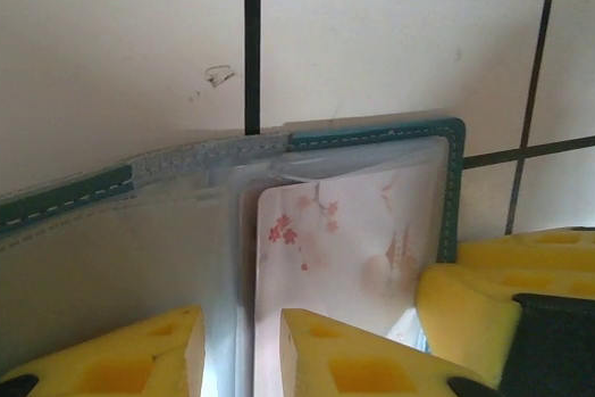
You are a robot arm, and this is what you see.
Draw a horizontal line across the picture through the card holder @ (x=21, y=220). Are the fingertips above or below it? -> below
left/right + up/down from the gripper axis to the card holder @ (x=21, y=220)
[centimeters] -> 4.0 cm to the left / 2.7 cm up
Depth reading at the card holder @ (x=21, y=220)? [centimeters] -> 8.1 cm
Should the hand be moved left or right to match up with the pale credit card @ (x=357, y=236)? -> right
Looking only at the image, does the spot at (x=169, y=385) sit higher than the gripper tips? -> no
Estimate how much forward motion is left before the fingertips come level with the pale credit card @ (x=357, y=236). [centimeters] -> 2.6 cm
